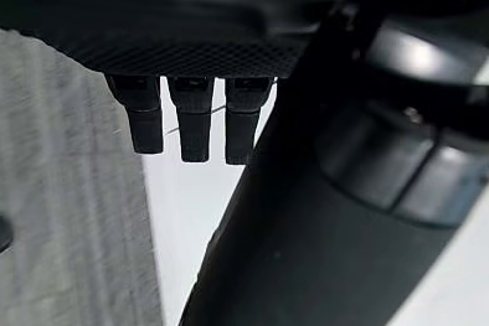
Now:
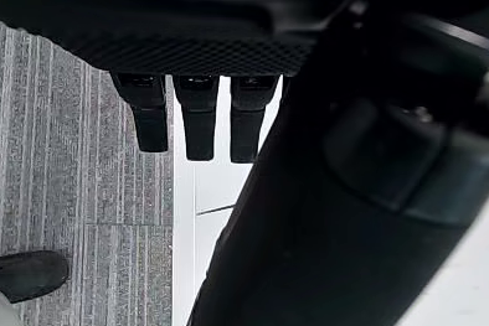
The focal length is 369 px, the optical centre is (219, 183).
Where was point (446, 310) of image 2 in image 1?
hidden
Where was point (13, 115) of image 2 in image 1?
out of view
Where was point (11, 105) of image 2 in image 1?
out of view
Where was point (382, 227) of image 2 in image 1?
on the gripper
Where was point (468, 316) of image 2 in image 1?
hidden
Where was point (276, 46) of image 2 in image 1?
on the gripper
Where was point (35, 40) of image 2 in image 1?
out of view
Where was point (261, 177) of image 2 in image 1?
on the gripper
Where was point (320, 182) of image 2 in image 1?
on the gripper
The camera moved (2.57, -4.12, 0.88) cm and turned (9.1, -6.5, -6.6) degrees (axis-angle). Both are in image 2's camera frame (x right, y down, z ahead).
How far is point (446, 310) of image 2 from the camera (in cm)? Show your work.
Same point in image 1: hidden, so can't triangulate
Estimated depth ≈ 24.4 cm
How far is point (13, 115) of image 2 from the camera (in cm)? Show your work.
Same point in image 1: out of view, so can't triangulate
Estimated depth ≈ 58.0 cm
